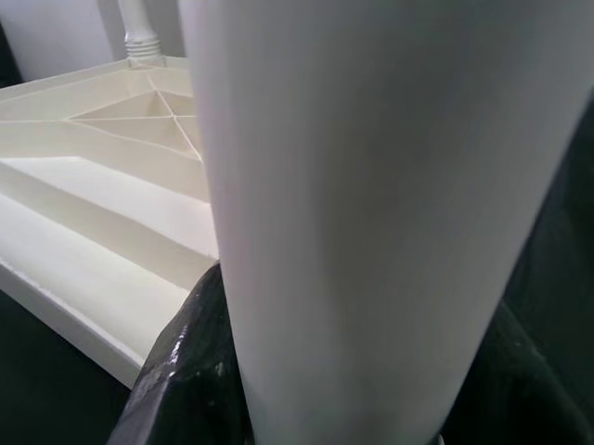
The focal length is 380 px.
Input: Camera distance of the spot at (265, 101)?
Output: Approx. 4.6 centimeters
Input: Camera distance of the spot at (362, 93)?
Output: Approx. 4.4 centimeters
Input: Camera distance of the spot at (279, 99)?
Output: Approx. 4.5 centimeters
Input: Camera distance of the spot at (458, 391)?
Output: Approx. 5.9 centimeters
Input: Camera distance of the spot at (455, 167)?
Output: Approx. 4.8 centimeters
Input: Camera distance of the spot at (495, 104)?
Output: Approx. 4.5 centimeters
